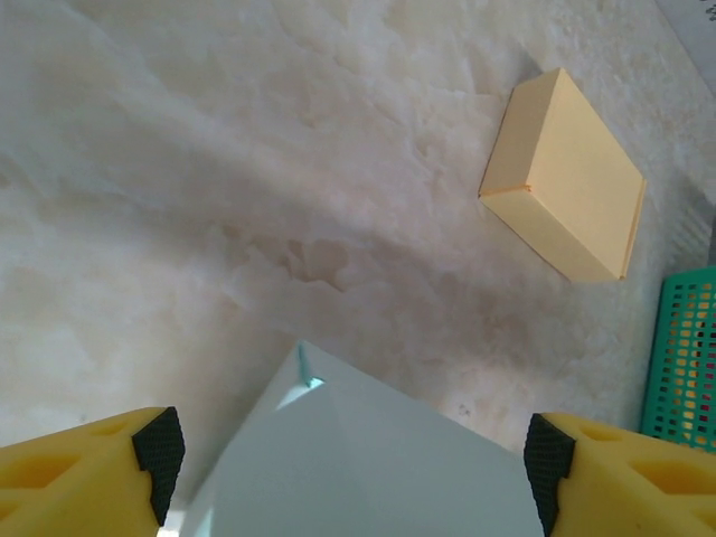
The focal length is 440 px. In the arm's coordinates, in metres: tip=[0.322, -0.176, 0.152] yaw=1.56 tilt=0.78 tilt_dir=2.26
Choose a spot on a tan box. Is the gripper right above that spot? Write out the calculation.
Tan box: at (563, 184)
Spot straight below the gripper: (174, 347)
Error right in the picture ~ 0.253 m
Error up in the picture ~ 0.101 m
Picture right, in the arm's axes = (cos(yaw), sin(yaw)) = (cos(1.56), sin(1.56)) = (0.011, 1.000)
Picture up, in the arm's axes = (-sin(yaw), cos(yaw)) = (-1.000, 0.011)
Move = error right * picture right + error up * picture up = 0.253 * (0.011, 1.000) + 0.101 * (-1.000, 0.011) = (-0.098, 0.254) m
New position = tip + move = (0.322, -0.176) + (-0.098, 0.254) = (0.224, 0.078) m
Distance to move = sqrt((-0.098)**2 + 0.254**2) = 0.272 m
Lined up (within 0.02 m)? 0.272 >= 0.02, so no
